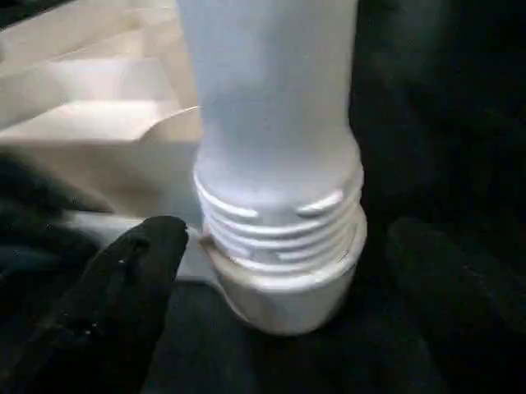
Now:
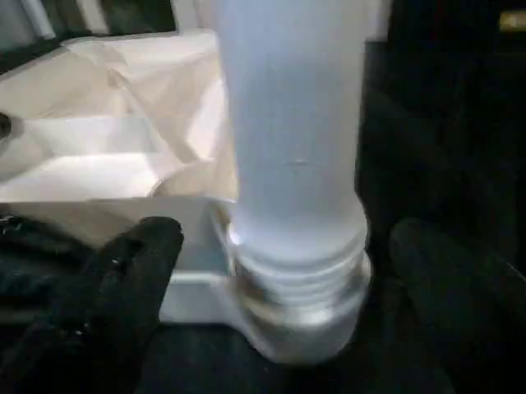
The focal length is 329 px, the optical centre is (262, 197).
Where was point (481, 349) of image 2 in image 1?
on the gripper
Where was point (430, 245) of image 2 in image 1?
on the gripper
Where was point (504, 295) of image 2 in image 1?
on the gripper
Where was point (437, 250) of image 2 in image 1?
on the gripper
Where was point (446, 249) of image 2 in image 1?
on the gripper
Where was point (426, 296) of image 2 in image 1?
on the gripper
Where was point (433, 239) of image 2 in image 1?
on the gripper
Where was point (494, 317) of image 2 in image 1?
on the gripper
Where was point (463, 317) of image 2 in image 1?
on the gripper
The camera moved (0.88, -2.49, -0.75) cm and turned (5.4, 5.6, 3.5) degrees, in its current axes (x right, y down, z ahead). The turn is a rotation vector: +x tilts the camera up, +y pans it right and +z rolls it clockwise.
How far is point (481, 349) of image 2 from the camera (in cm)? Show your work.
Same point in image 1: it moves with the camera, so can't triangulate
Depth ≈ 6.5 cm
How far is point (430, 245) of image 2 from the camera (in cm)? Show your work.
Same point in image 1: it moves with the camera, so can't triangulate
Depth ≈ 8.0 cm
